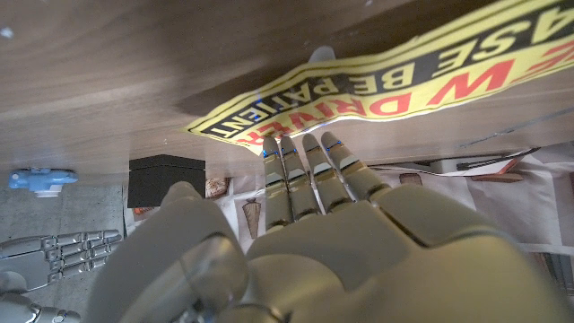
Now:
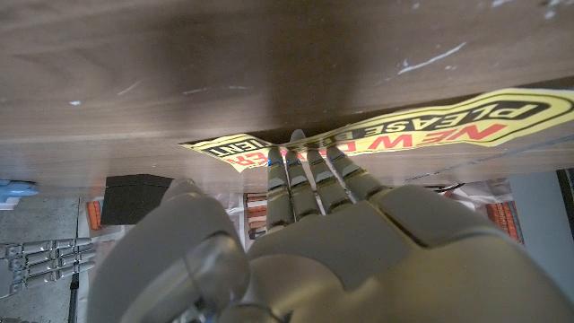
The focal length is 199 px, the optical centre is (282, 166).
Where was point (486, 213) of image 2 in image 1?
[569, 182]
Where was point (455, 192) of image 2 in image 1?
[524, 160]
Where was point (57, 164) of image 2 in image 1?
[75, 147]
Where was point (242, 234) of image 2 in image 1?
hidden
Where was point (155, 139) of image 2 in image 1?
[147, 100]
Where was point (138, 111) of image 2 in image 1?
[97, 46]
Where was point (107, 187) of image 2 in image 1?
[130, 171]
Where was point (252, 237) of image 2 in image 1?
hidden
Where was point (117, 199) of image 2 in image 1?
[140, 182]
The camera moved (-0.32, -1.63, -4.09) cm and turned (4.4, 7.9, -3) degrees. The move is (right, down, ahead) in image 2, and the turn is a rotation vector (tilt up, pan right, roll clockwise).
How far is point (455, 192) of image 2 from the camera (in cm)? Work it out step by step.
Same point in image 1: (524, 160)
Lens distortion: small
Without the rotation = (524, 160) rotated by (-4.4, -7.9, 3) degrees = (466, 185)
Shift in x = 466 - 455 = 11 px
Pixels from centre = 466 - 282 = 184 px
Depth = (focal length × move right - pixels from centre × move ahead) / shift = (199 × (-0.32) - 184 × (-4.09)) / 11 = (-63.68 - (-752.56)) / 11 = 688.88 / 11 = 62.6 cm
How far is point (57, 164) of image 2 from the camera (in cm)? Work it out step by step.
Same point in image 1: (75, 147)
Lens distortion: small
Without the rotation = (75, 147) rotated by (-4.4, -7.9, 3) degrees = (11, 147)
Shift in x = 11 - 57 = -46 px
Pixels from centre = 11 - 282 = -271 px
Depth = (focal length × move right - pixels from centre × move ahead) / shift = (199 × (-0.32) - (-271) × (-4.09)) / (-46) = (-63.68 - 1108.39) / (-46) = -1172.07 / (-46) = 25.5 cm
